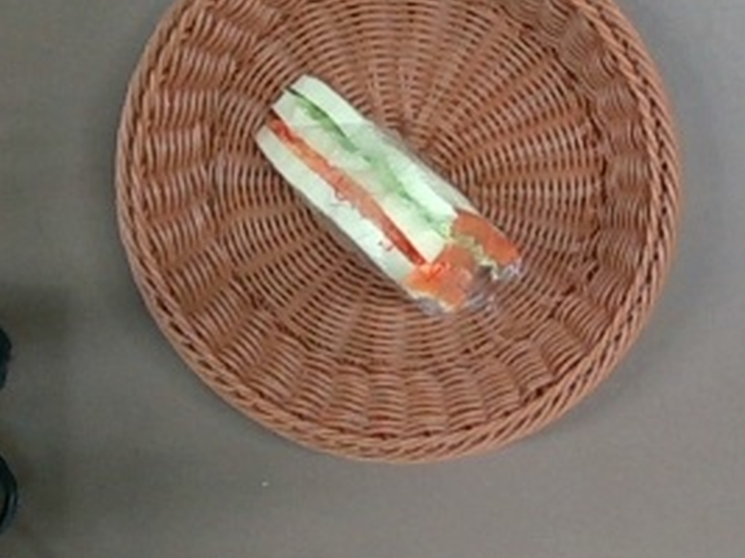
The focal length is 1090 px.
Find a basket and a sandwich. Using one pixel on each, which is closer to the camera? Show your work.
Basket: at (241, 313), depth ≈ 60.4 cm
Sandwich: at (386, 196), depth ≈ 50.8 cm
Compare the depths: 50.8 < 60.4
Closer: sandwich
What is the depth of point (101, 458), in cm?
64.6
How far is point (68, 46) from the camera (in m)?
0.597
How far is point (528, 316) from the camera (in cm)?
61.4
